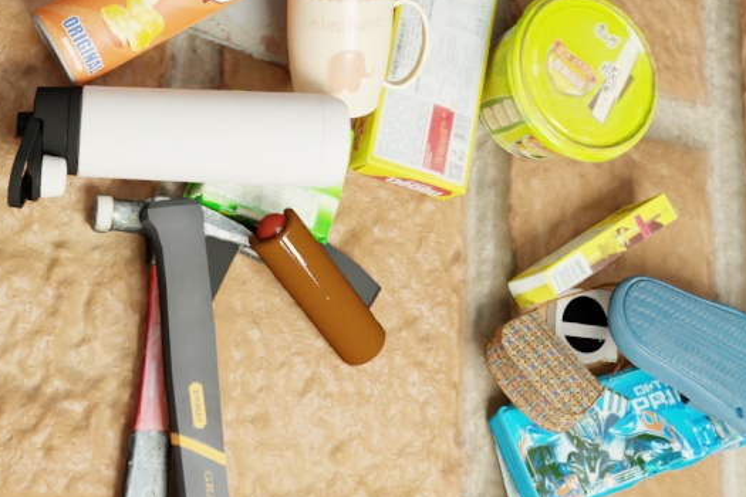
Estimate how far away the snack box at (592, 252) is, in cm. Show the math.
Edge pixels: (514, 302), (669, 201)
Actual span across the view ~ 15.7 cm
Span in the image = sqrt((669 - 514)**2 + (302 - 201)**2) = 185 px
Focal length ~ 1300 px
Depth = focal length * actual span / span in the image = 1300 * 15.7 / 185 = 110.3 cm
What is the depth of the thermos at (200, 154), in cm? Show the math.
Edge pixels: (19, 145), (351, 145)
Actual span across the view ~ 23.4 cm
Span in the image = 351 - 19 = 332 px
Depth = focal length * actual span / span in the image = 1300 * 23.4 / 332 = 91.6 cm
